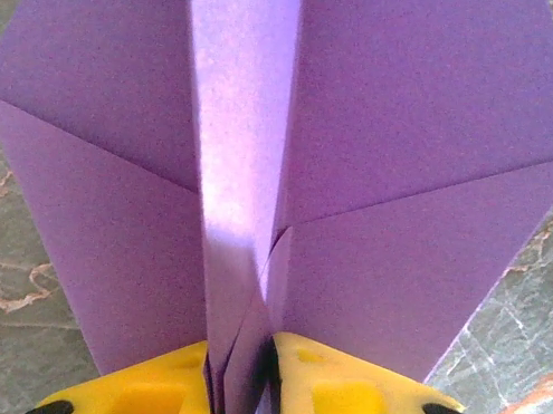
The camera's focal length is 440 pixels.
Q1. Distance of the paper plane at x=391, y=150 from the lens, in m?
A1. 0.091 m

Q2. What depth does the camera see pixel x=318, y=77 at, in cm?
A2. 8.8 cm

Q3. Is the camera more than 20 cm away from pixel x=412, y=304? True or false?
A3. false

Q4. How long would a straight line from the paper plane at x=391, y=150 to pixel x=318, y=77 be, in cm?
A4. 2.1 cm

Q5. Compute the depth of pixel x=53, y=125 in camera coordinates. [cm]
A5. 8.2 cm

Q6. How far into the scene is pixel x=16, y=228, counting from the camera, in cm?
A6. 8.4 cm

